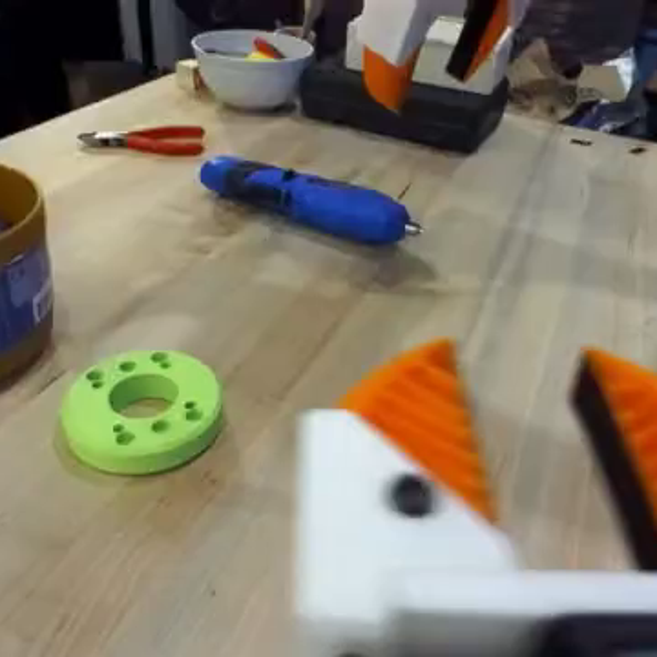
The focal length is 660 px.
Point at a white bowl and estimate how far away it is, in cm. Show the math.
Position in the image: (249, 83)
Endpoints: (199, 69), (302, 69)
Size in pixels = 302 - 199 = 103 px
Actual size ≈ 12.3 cm
Distance = focal length * actual size / size in pixels = 660 * 12.3 / 103 = 78.8 cm
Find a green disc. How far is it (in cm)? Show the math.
Position in the image: (132, 446)
Endpoints: (61, 412), (219, 412)
Size in pixels = 219 - 61 = 158 px
Actual size ≈ 8.6 cm
Distance = focal length * actual size / size in pixels = 660 * 8.6 / 158 = 35.9 cm
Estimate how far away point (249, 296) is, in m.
0.508
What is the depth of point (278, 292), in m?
0.517
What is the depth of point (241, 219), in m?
0.607
